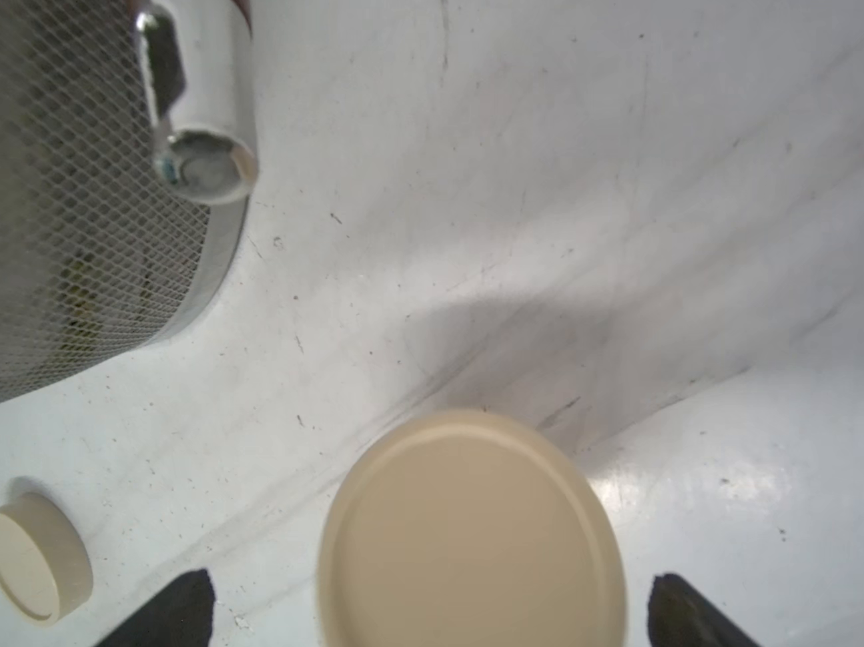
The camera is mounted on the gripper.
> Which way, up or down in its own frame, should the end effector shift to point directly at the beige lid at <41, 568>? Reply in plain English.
You'd move down.
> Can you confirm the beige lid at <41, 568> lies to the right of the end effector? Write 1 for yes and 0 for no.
0
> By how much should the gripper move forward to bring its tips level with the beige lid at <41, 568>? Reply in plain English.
Still 13.1 cm.
